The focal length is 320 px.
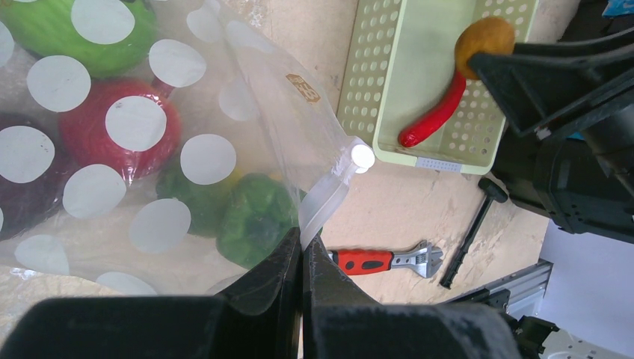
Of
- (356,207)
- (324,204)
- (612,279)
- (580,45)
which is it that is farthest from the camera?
(612,279)

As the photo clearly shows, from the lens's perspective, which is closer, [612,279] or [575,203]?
[575,203]

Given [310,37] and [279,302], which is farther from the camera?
[310,37]

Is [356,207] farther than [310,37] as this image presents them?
Yes

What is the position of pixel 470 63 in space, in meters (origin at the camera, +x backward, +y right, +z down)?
(-0.288, 0.134, -0.105)

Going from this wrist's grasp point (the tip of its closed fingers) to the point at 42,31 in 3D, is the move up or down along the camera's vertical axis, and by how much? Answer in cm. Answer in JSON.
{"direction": "up", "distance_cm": 10.9}

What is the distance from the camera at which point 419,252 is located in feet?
1.650

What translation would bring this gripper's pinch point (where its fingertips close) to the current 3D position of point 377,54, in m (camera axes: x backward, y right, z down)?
(-0.167, 0.063, -0.148)

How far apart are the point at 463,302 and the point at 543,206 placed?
0.781ft

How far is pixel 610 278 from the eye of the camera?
2.332 feet

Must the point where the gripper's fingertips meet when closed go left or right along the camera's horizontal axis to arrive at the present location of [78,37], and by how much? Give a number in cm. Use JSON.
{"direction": "left", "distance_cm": 13.2}

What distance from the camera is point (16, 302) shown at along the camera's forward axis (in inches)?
10.22

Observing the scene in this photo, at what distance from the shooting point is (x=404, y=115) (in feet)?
1.396

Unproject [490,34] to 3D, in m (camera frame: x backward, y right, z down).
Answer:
(-0.280, 0.148, -0.129)

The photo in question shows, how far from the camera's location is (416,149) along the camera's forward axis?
0.452 meters

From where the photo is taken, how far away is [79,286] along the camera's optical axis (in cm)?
27.9

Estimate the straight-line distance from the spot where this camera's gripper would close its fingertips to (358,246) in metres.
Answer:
0.310

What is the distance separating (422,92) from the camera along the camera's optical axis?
0.432 meters

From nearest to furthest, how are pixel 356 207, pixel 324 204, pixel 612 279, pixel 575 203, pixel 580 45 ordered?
pixel 324 204, pixel 580 45, pixel 356 207, pixel 575 203, pixel 612 279

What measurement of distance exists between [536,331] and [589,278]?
317 millimetres

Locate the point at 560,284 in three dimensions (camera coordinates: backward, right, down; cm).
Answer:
(-79.7, 59.8, 25.9)

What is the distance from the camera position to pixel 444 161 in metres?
0.369

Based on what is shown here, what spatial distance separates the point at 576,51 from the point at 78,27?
0.377 metres

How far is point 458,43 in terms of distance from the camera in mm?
297

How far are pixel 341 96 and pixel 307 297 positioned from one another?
1.039ft

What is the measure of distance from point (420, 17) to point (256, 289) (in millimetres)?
417

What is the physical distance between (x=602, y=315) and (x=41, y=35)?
41.12 inches
